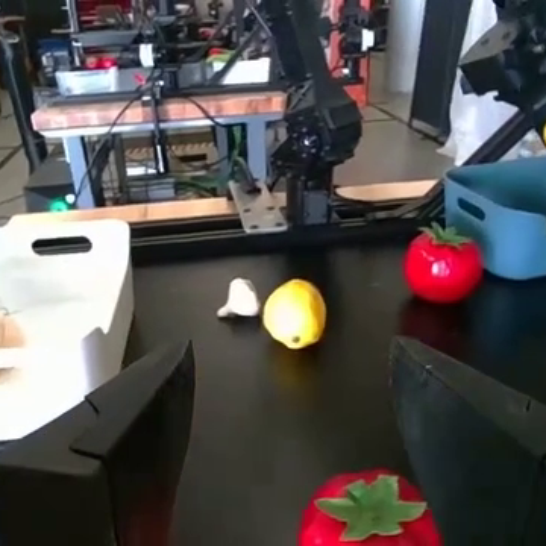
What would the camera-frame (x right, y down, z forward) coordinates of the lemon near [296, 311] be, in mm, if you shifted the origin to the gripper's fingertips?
25, 9, 287

